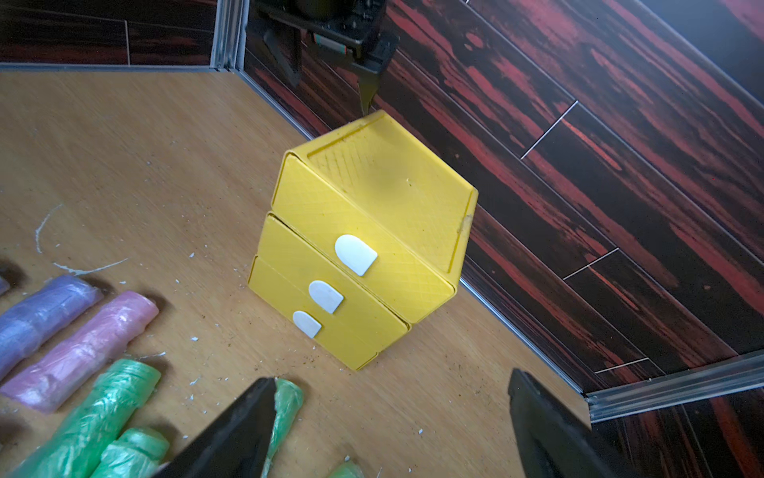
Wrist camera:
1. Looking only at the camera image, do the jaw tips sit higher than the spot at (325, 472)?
yes
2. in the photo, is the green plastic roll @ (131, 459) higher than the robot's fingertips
no
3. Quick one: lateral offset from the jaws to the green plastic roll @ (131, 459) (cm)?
20.5 to the left
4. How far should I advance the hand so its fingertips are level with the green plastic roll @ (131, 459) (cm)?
5.3
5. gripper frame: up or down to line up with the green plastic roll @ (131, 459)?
down
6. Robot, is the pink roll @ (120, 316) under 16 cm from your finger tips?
no
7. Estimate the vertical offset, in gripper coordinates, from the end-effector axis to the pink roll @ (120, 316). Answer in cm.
9.3 down
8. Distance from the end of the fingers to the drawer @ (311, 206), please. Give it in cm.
18.8
